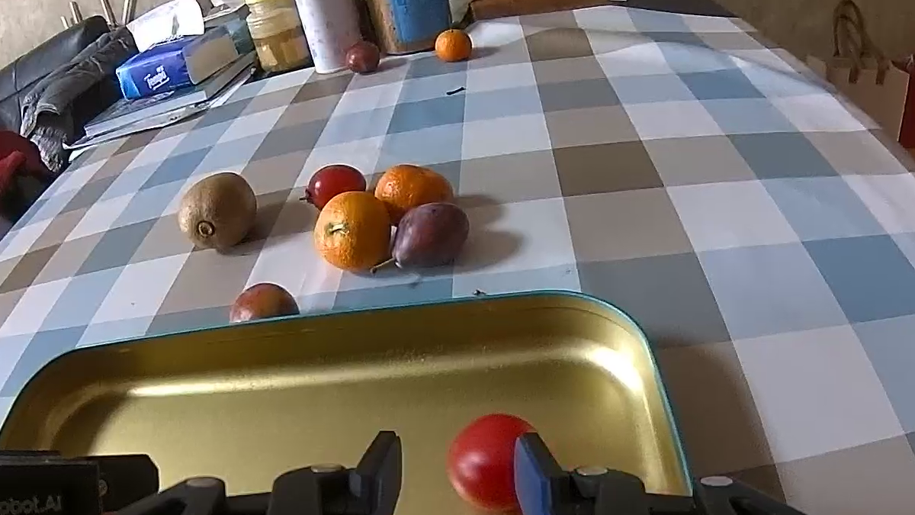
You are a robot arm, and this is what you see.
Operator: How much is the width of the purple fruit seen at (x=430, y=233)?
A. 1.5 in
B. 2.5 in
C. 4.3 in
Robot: A
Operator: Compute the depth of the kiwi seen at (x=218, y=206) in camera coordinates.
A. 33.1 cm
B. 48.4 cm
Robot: A
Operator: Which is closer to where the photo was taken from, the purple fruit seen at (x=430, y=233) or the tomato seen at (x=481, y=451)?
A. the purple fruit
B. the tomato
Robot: B
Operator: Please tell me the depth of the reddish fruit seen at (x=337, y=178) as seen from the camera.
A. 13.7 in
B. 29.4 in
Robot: A
